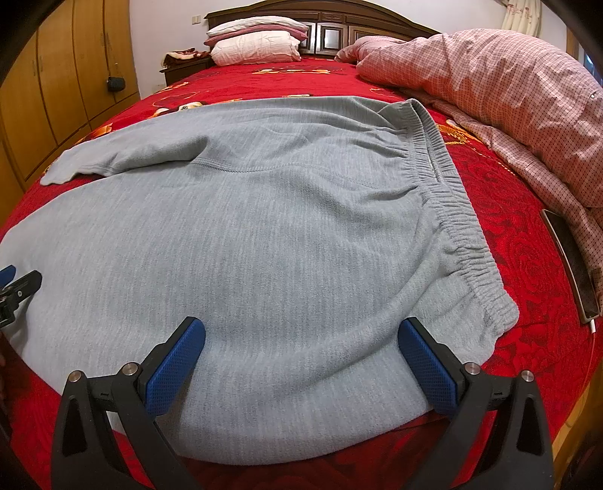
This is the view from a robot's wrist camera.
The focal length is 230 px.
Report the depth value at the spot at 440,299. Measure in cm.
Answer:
10.5 centimeters.
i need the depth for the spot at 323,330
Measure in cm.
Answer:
9.3 centimeters.
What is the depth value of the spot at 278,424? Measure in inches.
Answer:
2.8 inches.
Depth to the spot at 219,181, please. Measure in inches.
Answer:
6.0 inches.
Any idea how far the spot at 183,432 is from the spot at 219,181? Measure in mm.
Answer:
155 millimeters.
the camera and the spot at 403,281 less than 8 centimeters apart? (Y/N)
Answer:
N.
